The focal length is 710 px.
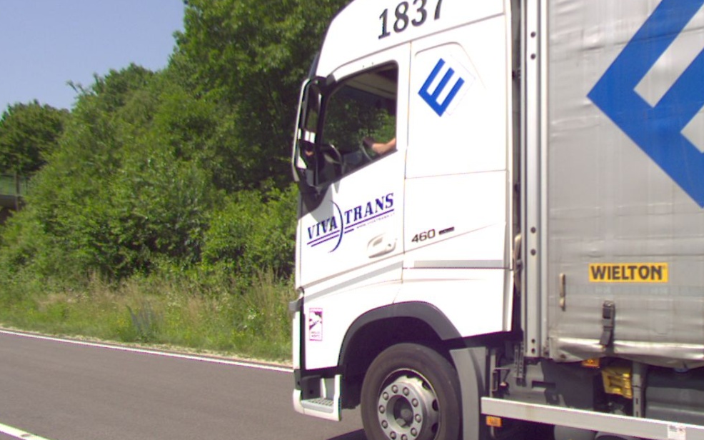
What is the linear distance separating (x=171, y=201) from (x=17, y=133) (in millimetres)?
48775

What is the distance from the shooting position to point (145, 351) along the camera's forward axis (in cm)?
1305

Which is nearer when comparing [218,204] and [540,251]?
[540,251]

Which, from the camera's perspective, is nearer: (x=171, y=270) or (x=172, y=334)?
(x=172, y=334)

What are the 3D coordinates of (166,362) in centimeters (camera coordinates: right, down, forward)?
(-282, 214, 1139)

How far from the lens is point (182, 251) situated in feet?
77.3

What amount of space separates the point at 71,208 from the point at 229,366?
2067 cm

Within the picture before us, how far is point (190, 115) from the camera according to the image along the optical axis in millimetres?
37914

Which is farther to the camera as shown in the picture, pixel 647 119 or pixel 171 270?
pixel 171 270

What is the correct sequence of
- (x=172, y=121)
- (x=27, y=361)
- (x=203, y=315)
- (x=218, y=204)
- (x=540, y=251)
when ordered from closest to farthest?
(x=540, y=251), (x=27, y=361), (x=203, y=315), (x=218, y=204), (x=172, y=121)

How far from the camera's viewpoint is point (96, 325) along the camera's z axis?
17.7 metres

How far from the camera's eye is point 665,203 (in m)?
3.59

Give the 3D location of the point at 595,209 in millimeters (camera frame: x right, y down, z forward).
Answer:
(1511, -65, 4275)

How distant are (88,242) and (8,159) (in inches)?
1786

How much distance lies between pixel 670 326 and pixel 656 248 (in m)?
0.41

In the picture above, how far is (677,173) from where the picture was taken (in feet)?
11.6

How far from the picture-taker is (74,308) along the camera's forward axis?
844 inches

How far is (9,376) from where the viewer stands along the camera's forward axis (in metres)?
10.4

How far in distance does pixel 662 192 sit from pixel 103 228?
78.7ft

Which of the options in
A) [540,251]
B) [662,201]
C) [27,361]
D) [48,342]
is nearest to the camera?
[662,201]

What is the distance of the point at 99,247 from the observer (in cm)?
2569

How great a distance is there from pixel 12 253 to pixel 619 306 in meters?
34.5

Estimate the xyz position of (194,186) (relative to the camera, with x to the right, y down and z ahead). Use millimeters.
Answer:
(-4768, -986, 22984)
